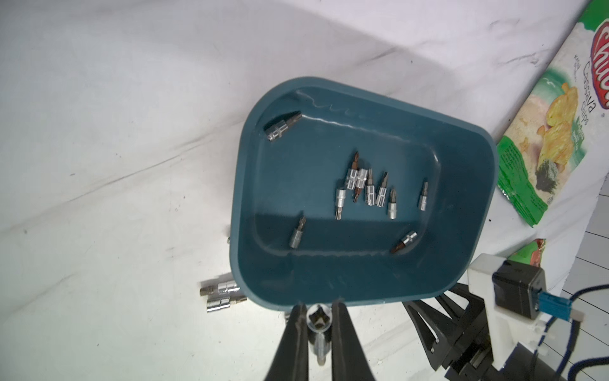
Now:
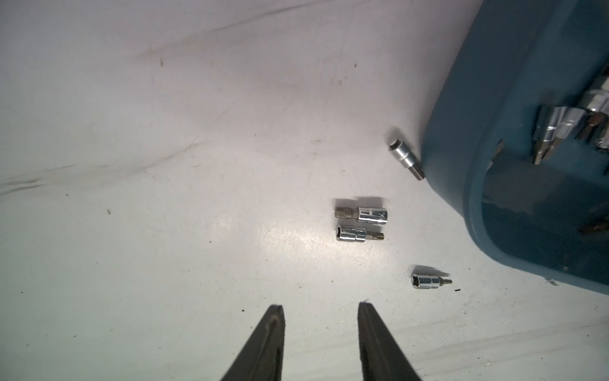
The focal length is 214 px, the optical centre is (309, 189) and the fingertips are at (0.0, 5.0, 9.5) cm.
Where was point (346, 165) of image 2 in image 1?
[200, 257]
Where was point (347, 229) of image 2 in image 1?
[213, 301]
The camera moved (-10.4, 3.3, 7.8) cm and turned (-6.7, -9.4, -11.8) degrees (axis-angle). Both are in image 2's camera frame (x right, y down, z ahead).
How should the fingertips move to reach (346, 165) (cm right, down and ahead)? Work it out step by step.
Match in image 1: (200, 257)
Lens distortion: small
Corrected for the turn = (200, 257) rotated by (6.7, 9.4, 11.8) degrees = (235, 209)
Disparity in x = 235 - 346 = -111 px
Pixels from centre = 235 - 309 = -74 px
Depth = (focal length × move right - pixels from centre × move ahead) / disparity = (214 × (-10.4) - (-74) × 7.8) / (-111) = (-2225.6 - (-577.2)) / (-111) = -1648.4 / (-111) = 14.9 cm
Right of the camera = (x - centre x) × depth / focal length = (346 - 309) × 14.9 / 214 = 2.6 cm
Down from the camera = (y - centre y) × depth / focal length = (165 - 189) × 14.9 / 214 = -1.7 cm
From the fingertips = (right, down, depth) - fingertips = (2.6, -1.7, 14.9) - (0.0, 5.0, 9.5) = (2.6, -6.7, 5.4) cm
Is that point where the fingertips would close? no
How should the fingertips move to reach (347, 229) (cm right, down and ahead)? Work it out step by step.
Match in image 1: (213, 301)
Lens distortion: small
Corrected for the turn = (213, 301) rotated by (6.7, 9.4, 11.8) degrees = (240, 249)
Disparity in x = 240 - 347 = -107 px
Pixels from centre = 240 - 309 = -69 px
Depth = (focal length × move right - pixels from centre × move ahead) / disparity = (214 × (-10.4) - (-69) × 7.8) / (-107) = (-2225.6 - (-538.2)) / (-107) = -1687.4 / (-107) = 15.8 cm
Right of the camera ≈ 2.8 cm
Down from the camera ≈ 2.7 cm
From the fingertips = (right, down, depth) - fingertips = (2.8, 2.7, 15.8) - (0.0, 5.0, 9.5) = (2.8, -2.3, 6.3) cm
Is that point where the fingertips would close? no
